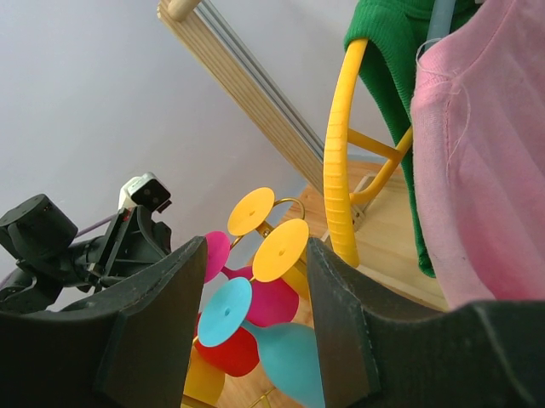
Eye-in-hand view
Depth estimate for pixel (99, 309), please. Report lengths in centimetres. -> Roughly 6.9 cm.
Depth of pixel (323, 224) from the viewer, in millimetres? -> I'd say 860 mm.
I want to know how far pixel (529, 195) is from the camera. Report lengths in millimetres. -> Close to 192 mm.
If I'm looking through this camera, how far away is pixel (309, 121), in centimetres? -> 101.8 cm, roughly.
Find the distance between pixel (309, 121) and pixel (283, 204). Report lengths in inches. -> roughly 10.6 in
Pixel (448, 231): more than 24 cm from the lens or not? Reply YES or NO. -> NO
